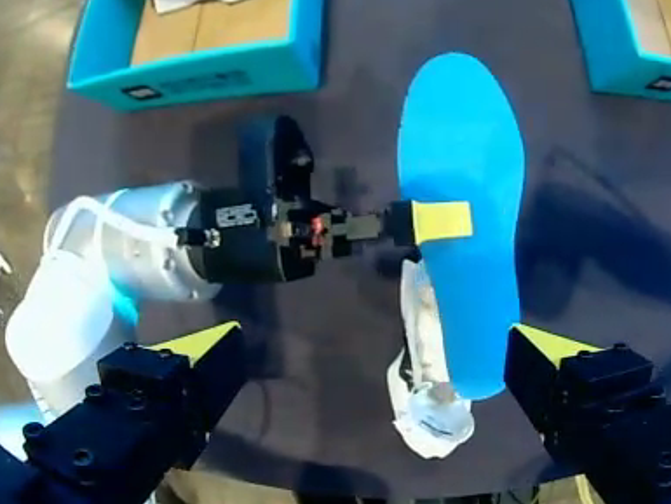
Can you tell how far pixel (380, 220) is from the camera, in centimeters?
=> It's about 21.9 centimeters away.
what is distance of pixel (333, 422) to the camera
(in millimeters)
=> Looks like 514 millimeters.
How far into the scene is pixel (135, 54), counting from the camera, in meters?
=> 0.522 meters, roughly.
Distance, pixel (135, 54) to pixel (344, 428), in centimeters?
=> The distance is about 71.3 centimeters.
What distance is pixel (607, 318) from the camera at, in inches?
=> It's roughly 17.0 inches from the lens.
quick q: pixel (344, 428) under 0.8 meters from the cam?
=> yes
